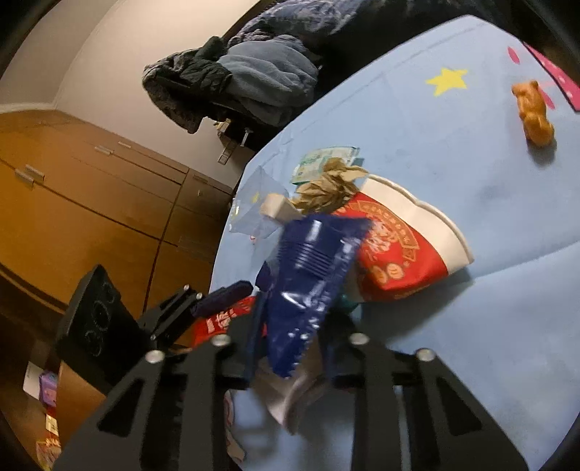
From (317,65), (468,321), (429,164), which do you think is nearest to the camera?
(468,321)

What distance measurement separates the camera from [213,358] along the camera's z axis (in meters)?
0.07

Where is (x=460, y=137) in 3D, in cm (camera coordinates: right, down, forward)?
(12.7, -7.8, 11.8)

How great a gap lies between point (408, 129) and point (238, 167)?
218.1cm

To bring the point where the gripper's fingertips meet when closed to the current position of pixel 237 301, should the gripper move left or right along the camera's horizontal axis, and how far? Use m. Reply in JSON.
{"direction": "left", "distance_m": 0.046}

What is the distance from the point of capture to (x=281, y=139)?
0.40 m

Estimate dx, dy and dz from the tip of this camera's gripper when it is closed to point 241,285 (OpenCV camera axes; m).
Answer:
(-0.042, 0.001, 0.054)

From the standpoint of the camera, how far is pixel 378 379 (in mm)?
57

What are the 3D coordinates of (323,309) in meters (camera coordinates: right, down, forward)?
(0.012, 0.026, 0.080)

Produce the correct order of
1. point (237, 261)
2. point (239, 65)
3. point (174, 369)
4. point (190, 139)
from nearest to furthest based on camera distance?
point (174, 369) < point (237, 261) < point (239, 65) < point (190, 139)

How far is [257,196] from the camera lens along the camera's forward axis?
0.788ft

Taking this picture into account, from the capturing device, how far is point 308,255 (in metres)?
0.09

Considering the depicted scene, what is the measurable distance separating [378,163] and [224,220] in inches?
44.70

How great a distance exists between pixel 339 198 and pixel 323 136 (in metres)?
0.15

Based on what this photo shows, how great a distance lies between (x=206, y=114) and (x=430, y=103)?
1098 millimetres

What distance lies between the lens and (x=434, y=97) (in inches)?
5.64

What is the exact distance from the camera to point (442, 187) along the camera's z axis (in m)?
0.12

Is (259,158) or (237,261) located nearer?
(237,261)

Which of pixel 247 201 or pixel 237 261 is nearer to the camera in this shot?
pixel 247 201

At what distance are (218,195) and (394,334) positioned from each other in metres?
1.67

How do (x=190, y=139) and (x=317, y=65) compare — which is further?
(x=190, y=139)

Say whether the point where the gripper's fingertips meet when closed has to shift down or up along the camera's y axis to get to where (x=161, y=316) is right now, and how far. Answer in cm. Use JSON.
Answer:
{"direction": "down", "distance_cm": 3.6}

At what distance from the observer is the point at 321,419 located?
0.419 ft

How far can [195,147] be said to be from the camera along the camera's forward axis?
1891 millimetres

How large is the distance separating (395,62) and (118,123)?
2362 millimetres

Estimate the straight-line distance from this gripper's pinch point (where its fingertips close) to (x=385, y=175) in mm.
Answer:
127

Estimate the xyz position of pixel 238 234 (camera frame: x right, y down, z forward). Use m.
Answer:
(-0.093, -0.010, 0.388)
